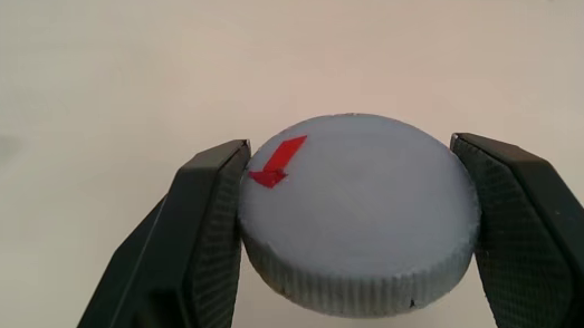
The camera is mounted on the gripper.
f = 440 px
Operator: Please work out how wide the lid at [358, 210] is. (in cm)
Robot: roughly 4.3cm
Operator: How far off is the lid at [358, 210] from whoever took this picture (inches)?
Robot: roughly 3.1in
